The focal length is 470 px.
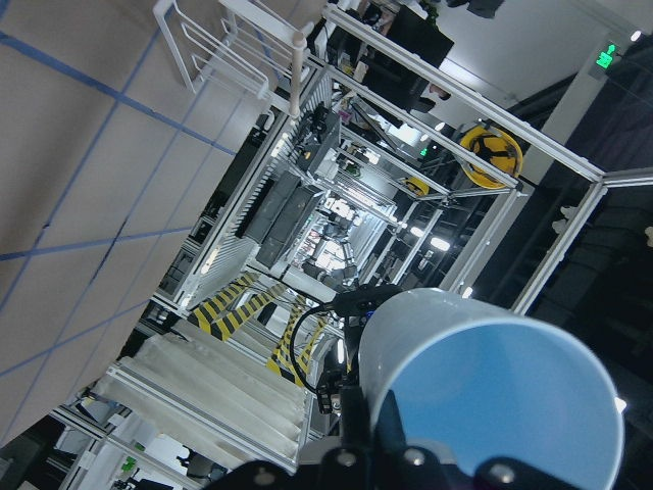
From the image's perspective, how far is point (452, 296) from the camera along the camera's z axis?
18.4 cm

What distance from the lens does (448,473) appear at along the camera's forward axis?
0.369 feet

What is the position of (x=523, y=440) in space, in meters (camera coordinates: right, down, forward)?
(0.076, 0.075, 0.184)

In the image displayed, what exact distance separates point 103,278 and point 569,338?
942mm

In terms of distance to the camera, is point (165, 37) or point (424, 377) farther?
point (165, 37)

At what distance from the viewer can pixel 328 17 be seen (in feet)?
4.34

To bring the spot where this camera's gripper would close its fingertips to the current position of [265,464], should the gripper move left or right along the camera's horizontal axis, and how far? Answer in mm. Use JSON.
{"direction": "left", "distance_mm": 27}

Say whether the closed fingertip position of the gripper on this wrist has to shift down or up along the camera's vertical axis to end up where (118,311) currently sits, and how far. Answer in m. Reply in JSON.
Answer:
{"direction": "down", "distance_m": 0.102}

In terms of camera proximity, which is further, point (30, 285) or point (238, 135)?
point (238, 135)

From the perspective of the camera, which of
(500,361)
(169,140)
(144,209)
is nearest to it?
(500,361)

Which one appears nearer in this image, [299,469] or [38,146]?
[299,469]

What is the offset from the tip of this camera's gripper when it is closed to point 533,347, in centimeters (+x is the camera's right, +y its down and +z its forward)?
(6.4, -2.0, 1.8)

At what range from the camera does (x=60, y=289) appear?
0.78 meters

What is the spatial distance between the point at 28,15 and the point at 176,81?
339mm

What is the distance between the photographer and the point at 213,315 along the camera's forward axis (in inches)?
86.32

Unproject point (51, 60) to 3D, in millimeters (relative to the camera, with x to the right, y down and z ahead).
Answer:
(-276, -185, 469)

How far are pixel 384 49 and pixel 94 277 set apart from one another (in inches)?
37.24

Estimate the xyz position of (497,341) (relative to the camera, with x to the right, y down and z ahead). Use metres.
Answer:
(0.070, 0.040, 0.198)

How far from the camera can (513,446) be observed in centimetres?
18.6

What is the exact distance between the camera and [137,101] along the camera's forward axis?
0.67 metres

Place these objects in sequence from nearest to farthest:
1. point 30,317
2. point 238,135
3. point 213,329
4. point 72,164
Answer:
point 72,164 < point 30,317 < point 238,135 < point 213,329

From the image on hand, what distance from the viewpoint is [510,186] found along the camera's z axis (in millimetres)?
1912

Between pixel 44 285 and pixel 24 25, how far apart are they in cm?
43.3

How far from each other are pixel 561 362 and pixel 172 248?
123.7 cm

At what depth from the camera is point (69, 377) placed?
108.8cm

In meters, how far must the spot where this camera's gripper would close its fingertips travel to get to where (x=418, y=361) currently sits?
0.06

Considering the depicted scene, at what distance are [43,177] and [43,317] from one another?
324mm
